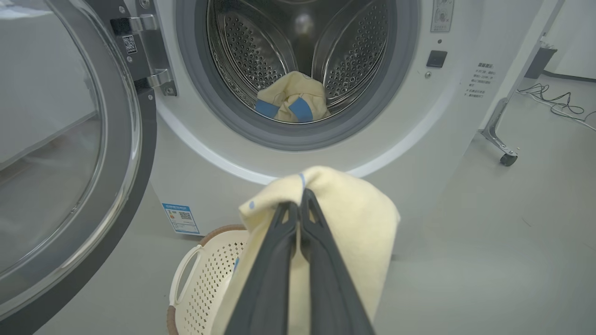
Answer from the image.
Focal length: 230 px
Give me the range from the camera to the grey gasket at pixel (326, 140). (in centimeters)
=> Roughly 40.6 centimeters.
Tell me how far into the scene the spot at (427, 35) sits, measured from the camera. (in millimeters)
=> Roughly 298 millimeters.
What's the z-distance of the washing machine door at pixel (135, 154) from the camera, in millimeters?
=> Roughly 230 millimeters.
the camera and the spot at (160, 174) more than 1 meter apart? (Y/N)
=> N.
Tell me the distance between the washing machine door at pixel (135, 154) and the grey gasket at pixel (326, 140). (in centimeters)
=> Roughly 28.2 centimeters.
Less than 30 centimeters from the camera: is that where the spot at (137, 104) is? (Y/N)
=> Y.
